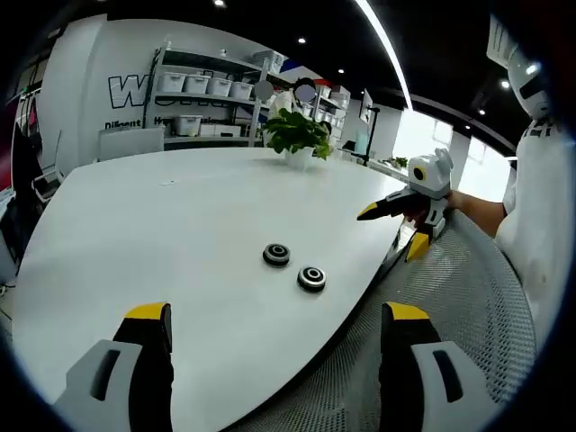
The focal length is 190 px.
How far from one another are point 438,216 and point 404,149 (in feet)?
18.362

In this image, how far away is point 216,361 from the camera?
143mm

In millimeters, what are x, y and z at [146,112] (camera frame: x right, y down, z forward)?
(-1837, -1408, 1735)

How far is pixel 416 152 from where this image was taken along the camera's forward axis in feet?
13.773

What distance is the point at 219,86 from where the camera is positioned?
1.807m

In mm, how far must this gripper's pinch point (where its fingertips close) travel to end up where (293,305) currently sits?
130

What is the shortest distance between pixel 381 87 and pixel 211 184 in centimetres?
531.4

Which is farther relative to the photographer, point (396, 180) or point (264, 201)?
point (396, 180)

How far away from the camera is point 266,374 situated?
0.467 feet

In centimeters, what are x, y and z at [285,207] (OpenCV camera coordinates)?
(0.3, -3.0, 50.6)

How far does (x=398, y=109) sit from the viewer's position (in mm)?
4195

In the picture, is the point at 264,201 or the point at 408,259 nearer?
the point at 408,259

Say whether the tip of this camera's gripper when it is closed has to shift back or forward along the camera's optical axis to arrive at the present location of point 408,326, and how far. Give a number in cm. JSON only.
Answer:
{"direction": "back", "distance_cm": 4.7}

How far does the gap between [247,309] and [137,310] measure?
156mm

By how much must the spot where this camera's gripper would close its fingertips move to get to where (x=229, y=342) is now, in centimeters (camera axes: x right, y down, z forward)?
(-6.3, 7.4, 5.2)

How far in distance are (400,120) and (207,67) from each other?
5.112 m

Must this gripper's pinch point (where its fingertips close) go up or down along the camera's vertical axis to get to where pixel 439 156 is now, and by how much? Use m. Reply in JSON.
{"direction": "up", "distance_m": 0.161}

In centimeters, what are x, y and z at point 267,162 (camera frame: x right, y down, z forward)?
(-8.9, -29.7, 97.2)

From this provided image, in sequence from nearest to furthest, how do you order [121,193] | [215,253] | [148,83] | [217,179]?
[215,253], [121,193], [217,179], [148,83]

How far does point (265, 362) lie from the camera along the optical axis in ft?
0.511

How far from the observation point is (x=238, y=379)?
13.2 centimetres

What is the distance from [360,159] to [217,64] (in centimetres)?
231.3

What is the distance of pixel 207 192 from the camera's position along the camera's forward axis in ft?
1.634

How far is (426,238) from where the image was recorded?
0.228 m

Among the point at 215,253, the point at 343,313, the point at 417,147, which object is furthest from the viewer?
the point at 417,147

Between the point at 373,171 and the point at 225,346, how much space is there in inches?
73.86

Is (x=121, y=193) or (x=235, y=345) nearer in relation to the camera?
(x=235, y=345)
